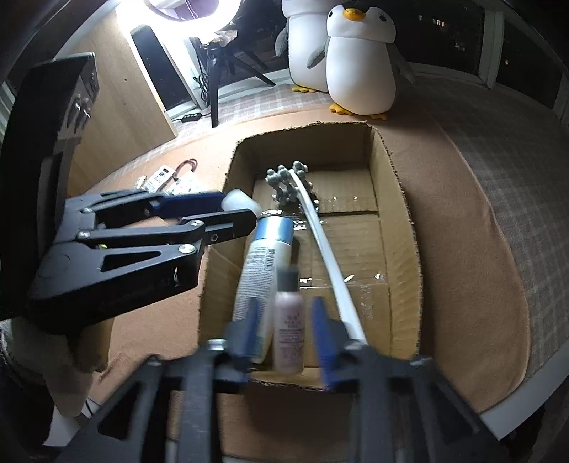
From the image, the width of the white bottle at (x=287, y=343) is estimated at 16 mm.
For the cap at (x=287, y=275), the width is 12 mm.
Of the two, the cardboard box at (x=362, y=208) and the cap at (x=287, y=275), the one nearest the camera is the cap.
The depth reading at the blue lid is 217 mm.
